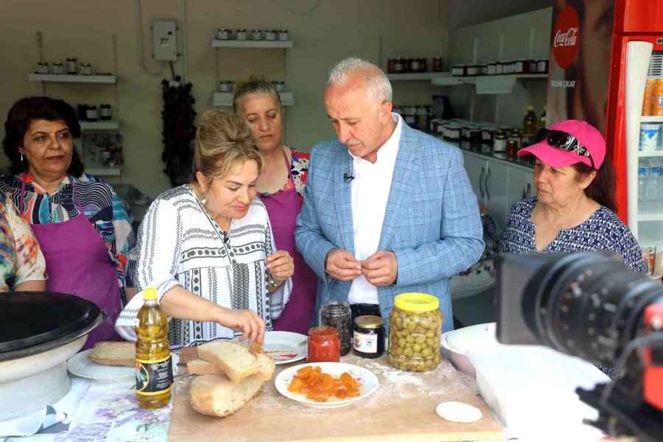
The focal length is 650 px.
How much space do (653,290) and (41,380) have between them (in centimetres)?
148

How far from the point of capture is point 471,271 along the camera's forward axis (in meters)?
4.60

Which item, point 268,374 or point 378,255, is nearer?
point 268,374

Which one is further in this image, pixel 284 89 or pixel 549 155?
pixel 284 89

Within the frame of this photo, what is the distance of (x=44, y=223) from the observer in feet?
9.09

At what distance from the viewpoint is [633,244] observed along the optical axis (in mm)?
2463

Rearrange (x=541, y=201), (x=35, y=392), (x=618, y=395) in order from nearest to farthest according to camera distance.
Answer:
1. (x=618, y=395)
2. (x=35, y=392)
3. (x=541, y=201)

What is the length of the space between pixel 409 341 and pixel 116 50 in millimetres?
5218

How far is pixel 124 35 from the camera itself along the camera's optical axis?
615 cm

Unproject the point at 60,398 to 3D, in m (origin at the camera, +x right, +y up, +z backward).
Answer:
(-0.73, -0.48, -1.76)

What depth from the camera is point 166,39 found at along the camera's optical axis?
6.10 meters

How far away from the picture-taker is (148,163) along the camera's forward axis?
6.41 meters

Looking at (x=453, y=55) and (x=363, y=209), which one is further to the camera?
(x=453, y=55)

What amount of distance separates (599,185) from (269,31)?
4227 mm

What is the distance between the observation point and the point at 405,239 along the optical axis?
7.79ft

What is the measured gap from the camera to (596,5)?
3039 millimetres

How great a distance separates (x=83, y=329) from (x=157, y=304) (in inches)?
8.0

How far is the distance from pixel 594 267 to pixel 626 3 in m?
2.33

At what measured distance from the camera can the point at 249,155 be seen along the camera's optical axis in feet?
7.03

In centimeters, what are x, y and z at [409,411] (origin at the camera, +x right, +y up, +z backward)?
(20, -49, -166)

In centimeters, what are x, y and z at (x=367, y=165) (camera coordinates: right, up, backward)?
(14, 21, -244)

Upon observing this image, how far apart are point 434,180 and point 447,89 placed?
4850mm

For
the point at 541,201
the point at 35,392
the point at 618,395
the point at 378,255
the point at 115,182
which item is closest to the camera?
the point at 618,395
